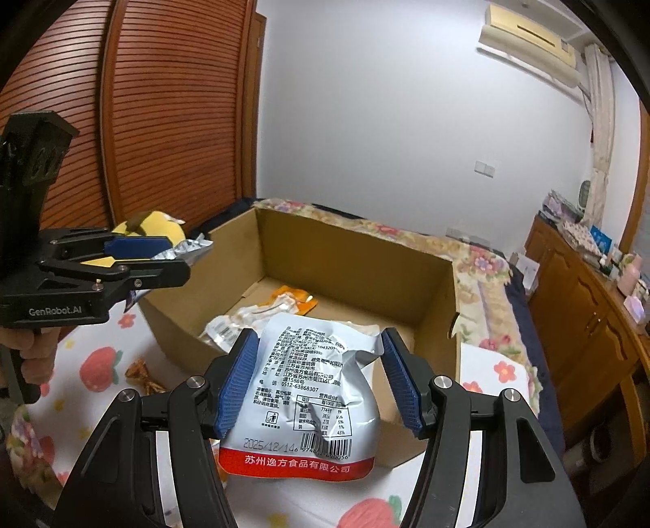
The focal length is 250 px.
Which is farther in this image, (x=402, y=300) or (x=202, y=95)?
(x=202, y=95)

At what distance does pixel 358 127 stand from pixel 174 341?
6.458 ft

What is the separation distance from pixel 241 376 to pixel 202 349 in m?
0.11

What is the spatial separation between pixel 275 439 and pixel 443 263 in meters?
0.29

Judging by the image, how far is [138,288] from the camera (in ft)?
0.39

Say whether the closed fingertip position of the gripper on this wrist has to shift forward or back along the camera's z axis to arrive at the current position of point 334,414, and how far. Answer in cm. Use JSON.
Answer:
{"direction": "back", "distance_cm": 4.6}

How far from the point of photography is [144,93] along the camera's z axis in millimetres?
511

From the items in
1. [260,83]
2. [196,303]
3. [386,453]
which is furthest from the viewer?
[260,83]

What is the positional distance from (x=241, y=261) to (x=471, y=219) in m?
1.99

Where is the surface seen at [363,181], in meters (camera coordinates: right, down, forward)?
(0.368, -0.719, 1.948)

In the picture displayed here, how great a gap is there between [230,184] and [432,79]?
1.60 metres

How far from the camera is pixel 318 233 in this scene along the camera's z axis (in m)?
0.35

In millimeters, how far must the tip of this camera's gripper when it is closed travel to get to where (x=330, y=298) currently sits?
268

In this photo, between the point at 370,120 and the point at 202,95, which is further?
the point at 370,120

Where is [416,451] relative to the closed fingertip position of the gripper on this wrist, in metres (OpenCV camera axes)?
(0.073, 0.103, 0.013)

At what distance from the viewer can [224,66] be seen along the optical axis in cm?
77.0

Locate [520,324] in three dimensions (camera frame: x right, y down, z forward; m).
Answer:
(0.796, 0.219, 0.729)

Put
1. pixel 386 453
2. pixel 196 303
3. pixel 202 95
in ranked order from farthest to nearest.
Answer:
1. pixel 202 95
2. pixel 196 303
3. pixel 386 453

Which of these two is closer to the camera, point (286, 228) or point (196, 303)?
point (196, 303)

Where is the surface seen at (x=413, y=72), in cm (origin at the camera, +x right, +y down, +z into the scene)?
(69.9, -145.4, 131.7)

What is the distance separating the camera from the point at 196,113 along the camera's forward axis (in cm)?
76.8

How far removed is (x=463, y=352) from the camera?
1.039 feet

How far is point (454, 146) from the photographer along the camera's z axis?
151.5 cm

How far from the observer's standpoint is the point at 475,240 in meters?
1.82

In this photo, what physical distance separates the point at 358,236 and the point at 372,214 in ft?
6.02

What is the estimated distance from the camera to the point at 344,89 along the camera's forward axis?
5.170ft

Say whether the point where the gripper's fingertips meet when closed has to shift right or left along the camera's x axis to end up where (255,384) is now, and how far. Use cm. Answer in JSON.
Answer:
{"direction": "left", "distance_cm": 2.7}
